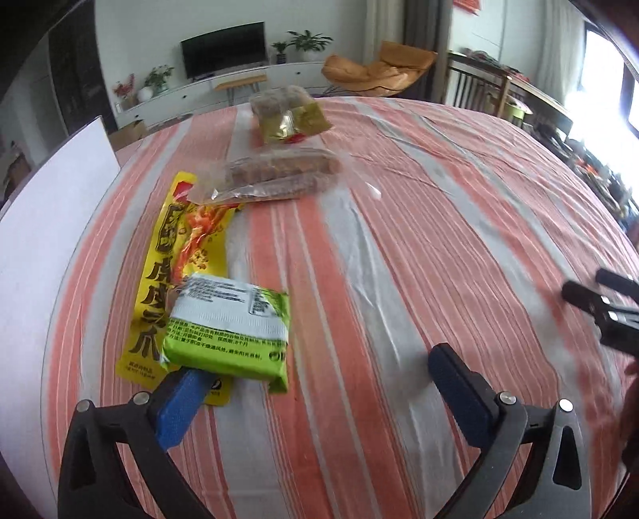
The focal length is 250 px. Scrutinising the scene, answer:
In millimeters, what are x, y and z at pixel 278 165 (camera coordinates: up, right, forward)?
(80, -34, 172)

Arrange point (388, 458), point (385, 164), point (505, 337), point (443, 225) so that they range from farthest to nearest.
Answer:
1. point (385, 164)
2. point (443, 225)
3. point (505, 337)
4. point (388, 458)

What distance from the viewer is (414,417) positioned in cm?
8.3

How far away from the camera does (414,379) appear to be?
3.71 inches

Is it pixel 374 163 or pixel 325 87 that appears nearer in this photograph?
pixel 374 163

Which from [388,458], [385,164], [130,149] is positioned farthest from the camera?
[130,149]

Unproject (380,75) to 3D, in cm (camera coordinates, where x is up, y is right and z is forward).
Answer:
(124.7, 36.5, 116.0)

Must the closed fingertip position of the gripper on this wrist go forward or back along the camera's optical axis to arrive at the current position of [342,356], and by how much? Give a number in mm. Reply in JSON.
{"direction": "back", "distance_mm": 27}

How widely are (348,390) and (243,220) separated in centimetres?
12.2

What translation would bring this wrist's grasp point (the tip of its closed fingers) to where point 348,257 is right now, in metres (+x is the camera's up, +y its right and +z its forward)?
(0.042, 0.014, 0.003)

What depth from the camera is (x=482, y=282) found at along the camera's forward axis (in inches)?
4.78

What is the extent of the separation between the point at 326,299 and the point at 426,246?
69mm

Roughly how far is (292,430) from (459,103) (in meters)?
2.329

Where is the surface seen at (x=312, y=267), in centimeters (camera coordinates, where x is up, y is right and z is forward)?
(0.2, -0.5, 13.1)

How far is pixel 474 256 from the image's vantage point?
133mm

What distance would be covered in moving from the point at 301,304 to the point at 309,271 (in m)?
0.020

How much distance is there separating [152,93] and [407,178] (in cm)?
285.4

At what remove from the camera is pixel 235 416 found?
86 mm

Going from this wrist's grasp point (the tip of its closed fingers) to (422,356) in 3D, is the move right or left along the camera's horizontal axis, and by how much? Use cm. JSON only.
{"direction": "right", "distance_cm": 4.6}

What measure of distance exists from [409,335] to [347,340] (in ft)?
0.096

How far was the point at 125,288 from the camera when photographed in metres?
0.125

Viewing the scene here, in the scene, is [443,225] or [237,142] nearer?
[443,225]

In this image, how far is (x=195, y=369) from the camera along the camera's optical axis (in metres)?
0.081

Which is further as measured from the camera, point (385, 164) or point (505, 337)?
point (385, 164)

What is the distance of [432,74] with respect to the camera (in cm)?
151.7

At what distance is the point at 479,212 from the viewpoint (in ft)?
0.519

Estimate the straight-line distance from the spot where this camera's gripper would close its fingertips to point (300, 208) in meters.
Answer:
0.083
